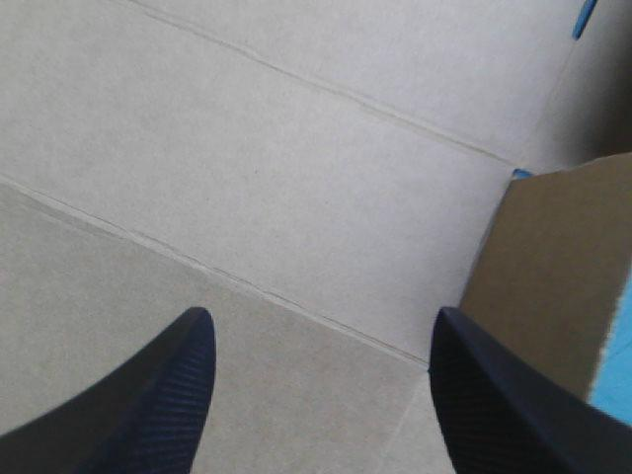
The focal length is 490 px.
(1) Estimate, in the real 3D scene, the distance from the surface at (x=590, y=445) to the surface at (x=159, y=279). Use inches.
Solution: Approximately 8.1 inches.
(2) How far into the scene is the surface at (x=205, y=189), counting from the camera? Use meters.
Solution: Approximately 0.236 meters.
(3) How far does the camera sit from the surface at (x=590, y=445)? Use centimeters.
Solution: Approximately 6.6 centimeters.
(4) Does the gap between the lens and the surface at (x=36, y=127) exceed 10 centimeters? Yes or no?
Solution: Yes.
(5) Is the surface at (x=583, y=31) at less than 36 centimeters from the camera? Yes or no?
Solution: Yes.
